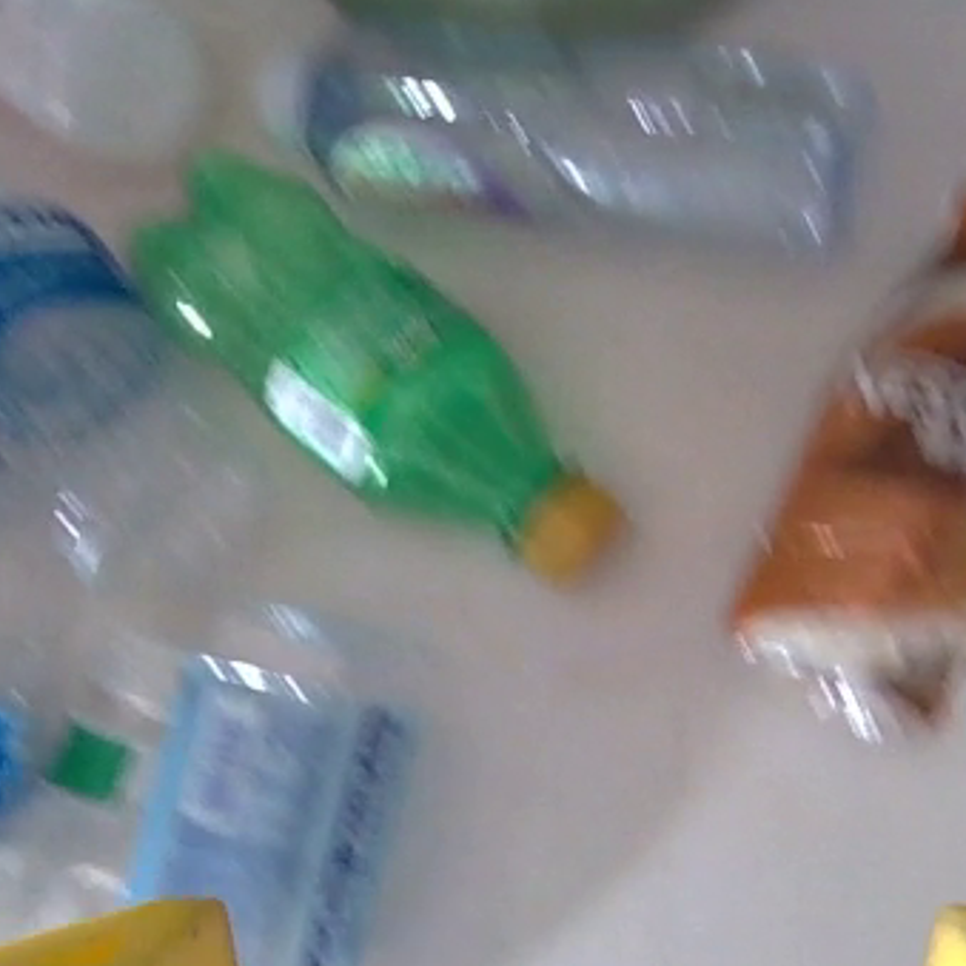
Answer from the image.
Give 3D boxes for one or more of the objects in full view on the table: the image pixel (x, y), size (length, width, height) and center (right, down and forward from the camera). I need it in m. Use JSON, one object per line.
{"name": "green plastic bottle", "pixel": [371, 369], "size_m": [0.160, 0.054, 0.058], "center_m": [-0.026, -0.028, 0.327]}

